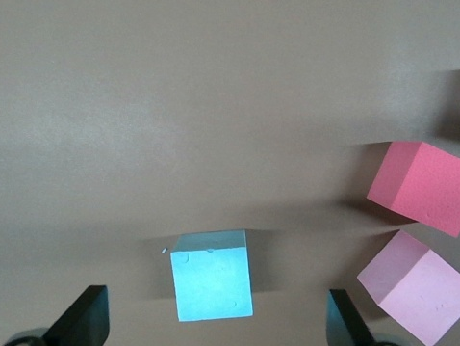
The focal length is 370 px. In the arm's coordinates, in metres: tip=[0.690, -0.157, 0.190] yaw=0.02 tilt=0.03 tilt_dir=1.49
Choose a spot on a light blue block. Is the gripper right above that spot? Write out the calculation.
Light blue block: at (210, 260)
Going straight down, the gripper lands at: (230, 220)
Gap right in the picture ≈ -0.015 m
Gap up in the picture ≈ -0.022 m
Picture right, in the arm's axes = (cos(yaw), sin(yaw)) = (cos(0.02), sin(0.02)) = (1.000, 0.020)
Picture up, in the arm's axes = (-sin(yaw), cos(yaw)) = (-0.020, 1.000)
Move = gap right × picture right + gap up × picture up = -0.015 × (1.000, 0.020) + (-0.022) × (-0.020, 1.000) = (-0.015, -0.022) m
Target = tip + move = (0.690, -0.157) + (-0.015, -0.022) = (0.675, -0.179) m
Length of the move = √((-0.015)² + (-0.022)²) = 0.027 m
Lined up (within 0.02 m)? 0.027 ≥ 0.02, so no
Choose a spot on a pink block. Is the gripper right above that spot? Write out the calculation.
Pink block: at (427, 185)
Going straight down, the gripper lands at: (230, 220)
Gap right in the picture ≈ 0.159 m
Gap up in the picture ≈ 0.037 m
Picture right, in the arm's axes = (cos(yaw), sin(yaw)) = (cos(0.02), sin(0.02)) = (1.000, 0.020)
Picture up, in the arm's axes = (-sin(yaw), cos(yaw)) = (-0.020, 1.000)
Move = gap right × picture right + gap up × picture up = 0.159 × (1.000, 0.020) + 0.037 × (-0.020, 1.000) = (0.158, 0.040) m
Target = tip + move = (0.690, -0.157) + (0.158, 0.040) = (0.848, -0.117) m
Length of the move = √(0.158² + 0.040²) = 0.163 m
Lined up (within 0.02 m)? 0.163 ≥ 0.02, so no
